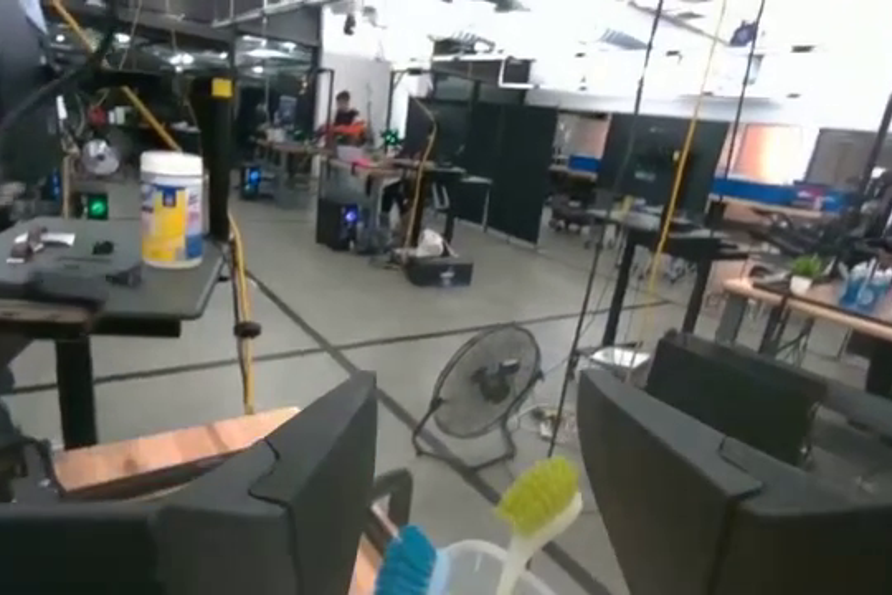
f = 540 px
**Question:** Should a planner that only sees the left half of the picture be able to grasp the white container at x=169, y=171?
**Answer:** Yes

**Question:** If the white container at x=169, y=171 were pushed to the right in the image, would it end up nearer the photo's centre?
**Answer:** Yes

